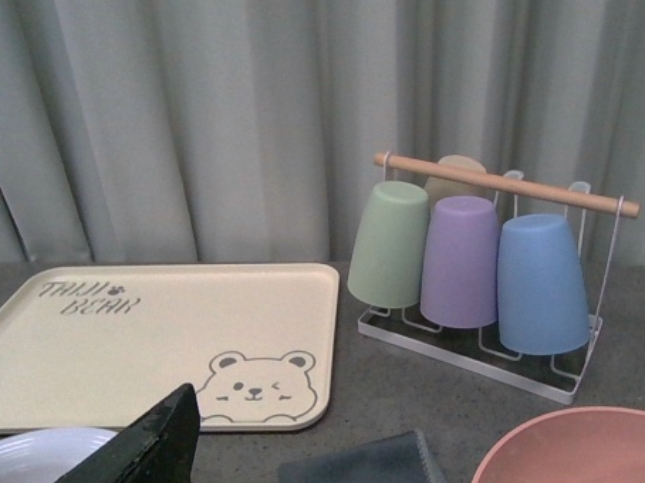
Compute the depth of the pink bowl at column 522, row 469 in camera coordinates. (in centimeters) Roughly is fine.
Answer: Roughly 36 cm from the viewpoint.
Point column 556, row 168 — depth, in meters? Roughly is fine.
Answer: About 0.69 m from the camera.
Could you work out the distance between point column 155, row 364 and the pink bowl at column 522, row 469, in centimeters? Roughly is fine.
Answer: It comes to 38 cm.
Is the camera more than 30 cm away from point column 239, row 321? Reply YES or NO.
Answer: YES
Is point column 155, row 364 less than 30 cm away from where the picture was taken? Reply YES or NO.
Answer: NO
